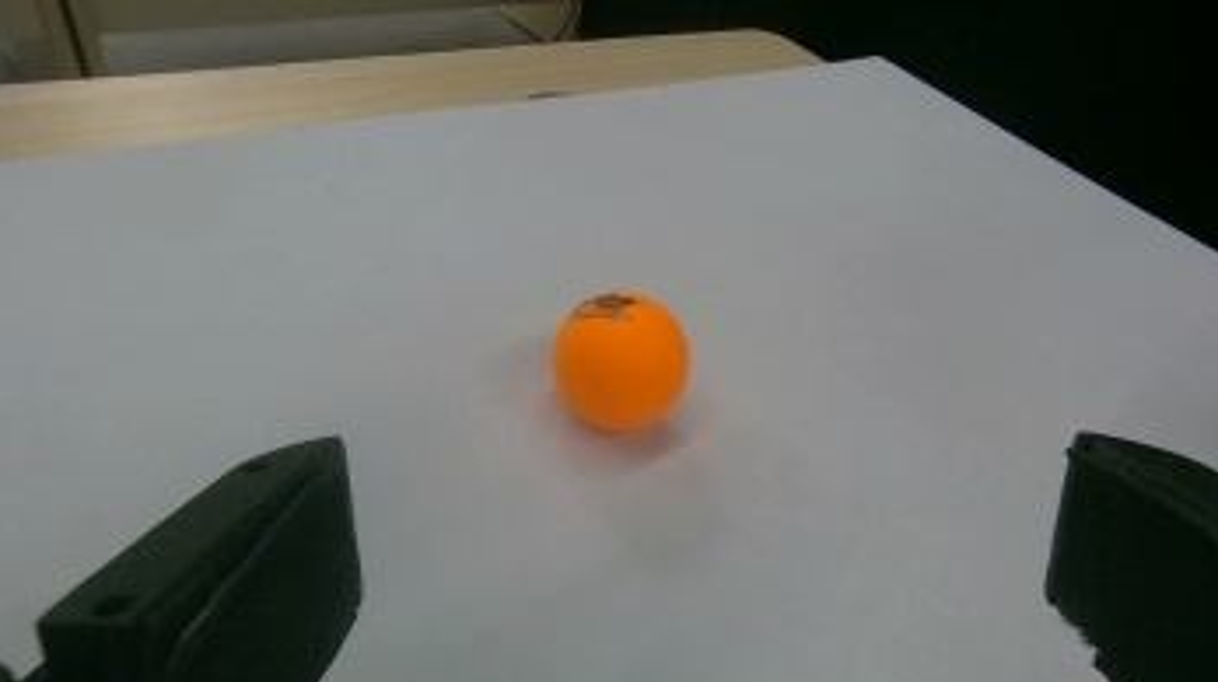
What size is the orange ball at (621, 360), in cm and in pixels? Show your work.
Physical size ≈ 3.9 cm
Opposite edges: (621, 292), (621, 431)
Size in the image = 431 - 292 = 139 px
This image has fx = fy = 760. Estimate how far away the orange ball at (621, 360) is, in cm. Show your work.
Depth = focal length * physical size / size in the image = 760 * 3.9 / 139 = 21.3 cm
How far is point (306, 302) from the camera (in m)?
0.24
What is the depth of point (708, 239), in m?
0.32
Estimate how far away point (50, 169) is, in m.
0.26
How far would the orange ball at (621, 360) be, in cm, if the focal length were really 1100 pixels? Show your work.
Depth = focal length * physical size / size in the image = 1100 * 3.9 / 139 = 30.9 cm
